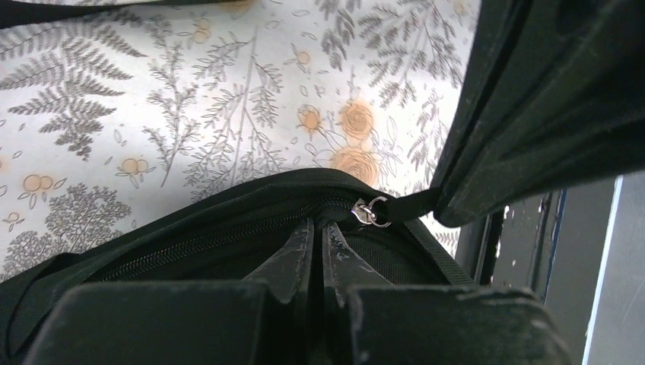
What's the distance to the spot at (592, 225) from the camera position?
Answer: 31.7 centimeters
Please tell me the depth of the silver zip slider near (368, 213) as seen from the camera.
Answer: 13.8 centimeters
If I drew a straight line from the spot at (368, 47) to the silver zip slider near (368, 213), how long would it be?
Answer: 18.0 centimeters
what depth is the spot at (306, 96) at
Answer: 25.5 centimeters
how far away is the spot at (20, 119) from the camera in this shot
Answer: 21.3 centimeters
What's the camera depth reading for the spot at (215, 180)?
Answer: 24.1 centimeters
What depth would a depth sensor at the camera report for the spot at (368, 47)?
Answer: 26.6 centimeters
